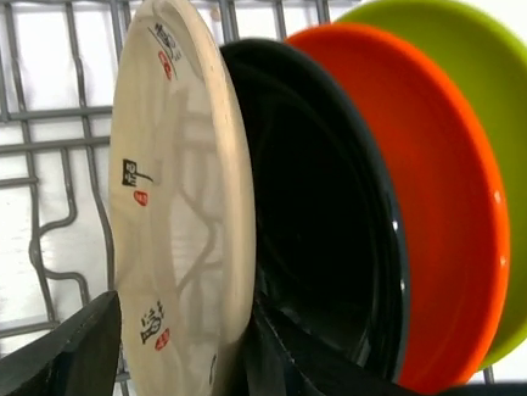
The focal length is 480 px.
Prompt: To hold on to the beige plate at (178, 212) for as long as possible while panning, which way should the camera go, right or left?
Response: left

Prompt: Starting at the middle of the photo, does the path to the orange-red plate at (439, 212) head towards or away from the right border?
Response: towards

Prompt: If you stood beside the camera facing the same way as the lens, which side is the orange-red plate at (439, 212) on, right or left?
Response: right

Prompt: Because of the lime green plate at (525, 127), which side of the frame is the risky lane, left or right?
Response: right

